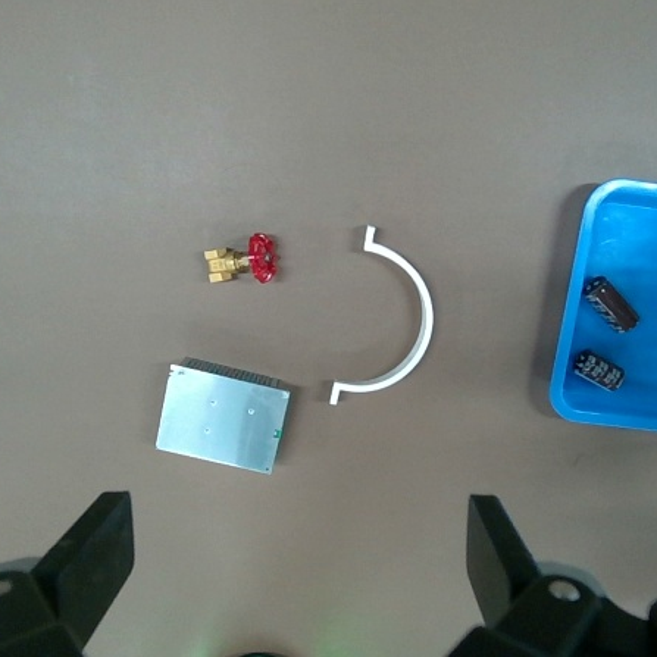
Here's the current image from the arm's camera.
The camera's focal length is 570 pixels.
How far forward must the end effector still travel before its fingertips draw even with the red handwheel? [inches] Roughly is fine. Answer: 17 inches
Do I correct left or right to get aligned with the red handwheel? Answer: left
